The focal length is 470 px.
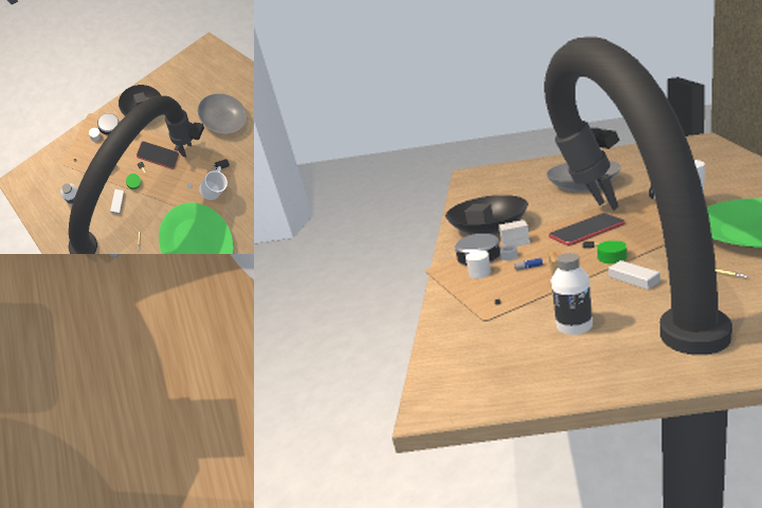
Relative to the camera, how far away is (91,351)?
15.7 centimetres

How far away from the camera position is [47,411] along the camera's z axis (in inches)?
5.82

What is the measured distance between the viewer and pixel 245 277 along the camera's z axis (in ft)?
0.588

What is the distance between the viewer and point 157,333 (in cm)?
16.5
